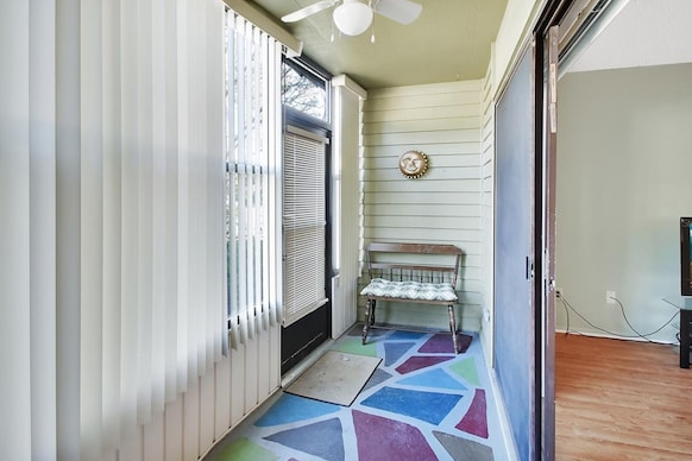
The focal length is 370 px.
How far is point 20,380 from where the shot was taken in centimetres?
100

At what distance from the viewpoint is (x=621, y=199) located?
133 inches

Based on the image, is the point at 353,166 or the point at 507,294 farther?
the point at 353,166

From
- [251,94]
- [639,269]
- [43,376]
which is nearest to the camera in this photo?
[43,376]

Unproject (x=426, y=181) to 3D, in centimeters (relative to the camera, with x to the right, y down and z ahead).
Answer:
(85, -52, 384)

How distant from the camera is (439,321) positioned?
3855 mm

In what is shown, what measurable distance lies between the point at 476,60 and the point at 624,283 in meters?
2.48

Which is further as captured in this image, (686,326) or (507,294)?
(686,326)

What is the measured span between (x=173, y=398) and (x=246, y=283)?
736 mm

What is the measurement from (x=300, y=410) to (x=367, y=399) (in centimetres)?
46

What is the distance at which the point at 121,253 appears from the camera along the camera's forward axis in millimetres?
1314

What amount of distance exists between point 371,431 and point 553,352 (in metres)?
1.16

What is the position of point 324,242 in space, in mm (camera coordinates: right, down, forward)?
(-206, 115, 3442)

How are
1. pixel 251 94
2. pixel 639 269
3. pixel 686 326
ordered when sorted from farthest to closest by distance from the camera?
pixel 639 269, pixel 686 326, pixel 251 94

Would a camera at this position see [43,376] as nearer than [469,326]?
Yes

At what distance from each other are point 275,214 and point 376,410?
1424mm

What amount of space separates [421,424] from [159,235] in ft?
5.94

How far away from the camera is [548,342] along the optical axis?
1.50 m

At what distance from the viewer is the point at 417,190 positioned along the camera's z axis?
3883 millimetres

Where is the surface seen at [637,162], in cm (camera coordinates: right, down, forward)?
(267, -63, 334)

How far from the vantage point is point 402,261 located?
13.1 ft

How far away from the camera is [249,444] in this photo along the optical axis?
2.03 metres

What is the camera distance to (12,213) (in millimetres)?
977
